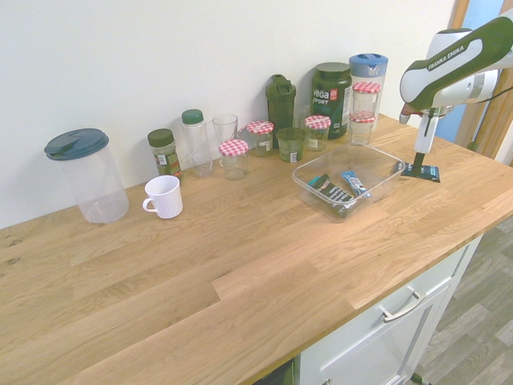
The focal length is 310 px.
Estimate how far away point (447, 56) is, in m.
0.535
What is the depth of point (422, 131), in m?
0.729
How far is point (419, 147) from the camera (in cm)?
74.8
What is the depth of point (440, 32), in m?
0.664
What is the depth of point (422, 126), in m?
0.726
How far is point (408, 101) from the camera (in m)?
0.647
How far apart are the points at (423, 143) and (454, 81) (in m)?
0.217
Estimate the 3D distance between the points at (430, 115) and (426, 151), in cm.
8.3
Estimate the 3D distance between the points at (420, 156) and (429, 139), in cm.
8.4
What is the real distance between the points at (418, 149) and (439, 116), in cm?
9.5
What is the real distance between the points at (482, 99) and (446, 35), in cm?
15.1
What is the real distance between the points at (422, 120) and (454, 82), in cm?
19.5
